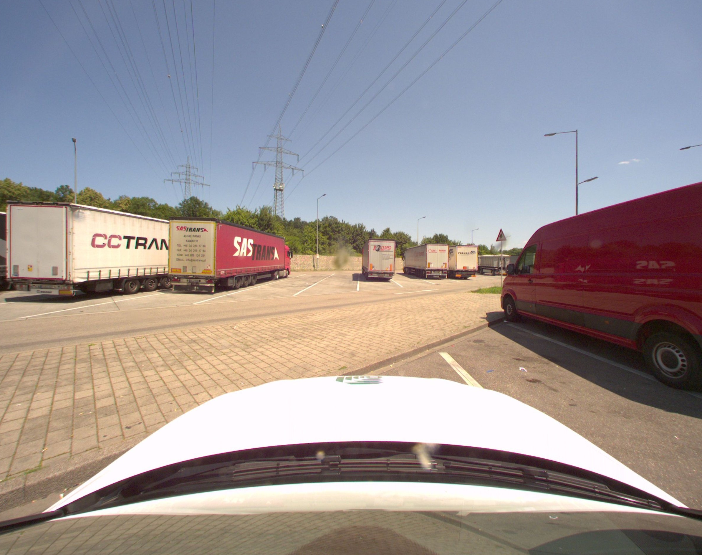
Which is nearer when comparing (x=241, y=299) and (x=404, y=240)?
(x=241, y=299)

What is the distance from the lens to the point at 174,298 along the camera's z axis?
45.6 ft

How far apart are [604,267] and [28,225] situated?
60.8ft

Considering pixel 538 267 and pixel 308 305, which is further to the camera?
pixel 308 305

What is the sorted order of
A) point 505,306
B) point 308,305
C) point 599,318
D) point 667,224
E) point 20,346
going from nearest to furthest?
point 667,224
point 599,318
point 20,346
point 505,306
point 308,305

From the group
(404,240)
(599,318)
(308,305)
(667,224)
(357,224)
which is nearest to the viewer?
(667,224)

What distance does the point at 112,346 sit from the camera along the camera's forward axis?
16.9 feet

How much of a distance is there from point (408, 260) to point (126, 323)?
125 feet

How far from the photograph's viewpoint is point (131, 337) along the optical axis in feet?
18.5

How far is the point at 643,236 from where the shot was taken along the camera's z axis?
3.95m

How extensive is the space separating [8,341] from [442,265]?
102ft

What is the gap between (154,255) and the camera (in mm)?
16164

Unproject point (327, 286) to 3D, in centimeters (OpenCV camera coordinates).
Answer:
(-174, 65, 2130)

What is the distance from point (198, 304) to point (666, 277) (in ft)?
44.9

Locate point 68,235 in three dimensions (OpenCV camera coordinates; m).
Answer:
(-11.25, -1.65, 11.52)

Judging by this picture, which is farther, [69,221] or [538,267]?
[69,221]

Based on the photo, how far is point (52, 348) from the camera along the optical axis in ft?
16.3

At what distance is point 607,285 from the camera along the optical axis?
4.53 metres

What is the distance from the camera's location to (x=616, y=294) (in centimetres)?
434

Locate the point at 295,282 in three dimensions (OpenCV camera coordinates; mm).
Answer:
(-4735, 390, 24405)

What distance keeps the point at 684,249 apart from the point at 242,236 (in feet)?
61.5

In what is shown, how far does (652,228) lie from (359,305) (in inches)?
300

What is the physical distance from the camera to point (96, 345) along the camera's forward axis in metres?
5.11
